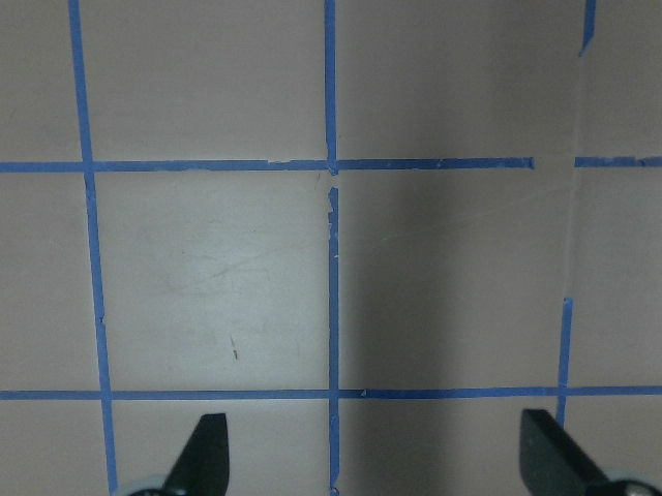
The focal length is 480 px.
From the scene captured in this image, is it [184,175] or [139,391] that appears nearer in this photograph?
[184,175]

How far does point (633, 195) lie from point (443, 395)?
0.904 ft

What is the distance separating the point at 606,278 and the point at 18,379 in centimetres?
61.6

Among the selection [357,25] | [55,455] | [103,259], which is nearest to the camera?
[357,25]

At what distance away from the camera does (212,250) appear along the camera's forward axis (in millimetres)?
480

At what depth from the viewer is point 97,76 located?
1.486 feet

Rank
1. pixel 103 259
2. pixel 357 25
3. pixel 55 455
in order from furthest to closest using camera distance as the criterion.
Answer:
1. pixel 55 455
2. pixel 103 259
3. pixel 357 25

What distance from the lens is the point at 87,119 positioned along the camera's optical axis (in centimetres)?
45.9

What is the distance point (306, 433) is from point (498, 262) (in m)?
0.27

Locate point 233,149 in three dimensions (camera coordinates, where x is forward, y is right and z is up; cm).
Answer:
(46.4, -9.7, 9.7)

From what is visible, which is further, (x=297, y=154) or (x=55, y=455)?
(x=55, y=455)

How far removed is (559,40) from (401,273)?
26.4 centimetres

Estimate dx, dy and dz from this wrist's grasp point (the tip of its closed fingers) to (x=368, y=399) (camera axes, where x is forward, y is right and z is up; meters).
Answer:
(0.344, 0.024, -0.100)

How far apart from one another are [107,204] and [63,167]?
5.3 cm

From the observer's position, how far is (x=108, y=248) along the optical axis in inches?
18.86

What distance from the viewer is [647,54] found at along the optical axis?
17.72 inches

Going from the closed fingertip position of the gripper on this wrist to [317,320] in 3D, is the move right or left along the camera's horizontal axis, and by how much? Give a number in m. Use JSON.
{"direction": "left", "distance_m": 0.030}

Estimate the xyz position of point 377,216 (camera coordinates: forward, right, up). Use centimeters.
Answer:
(47.4, 4.3, 3.3)

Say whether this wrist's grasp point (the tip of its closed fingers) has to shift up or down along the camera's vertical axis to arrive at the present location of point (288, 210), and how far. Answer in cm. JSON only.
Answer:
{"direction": "up", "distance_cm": 9.7}

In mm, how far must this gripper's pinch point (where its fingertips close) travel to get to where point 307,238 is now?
327

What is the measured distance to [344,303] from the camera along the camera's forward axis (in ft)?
1.60

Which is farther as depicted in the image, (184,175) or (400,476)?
(400,476)

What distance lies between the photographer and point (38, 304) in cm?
48.8

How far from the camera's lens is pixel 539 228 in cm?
47.6

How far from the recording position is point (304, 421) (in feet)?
1.67

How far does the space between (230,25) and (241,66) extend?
3.8 centimetres

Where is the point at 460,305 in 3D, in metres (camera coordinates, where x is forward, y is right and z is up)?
(0.489, 0.129, -0.056)
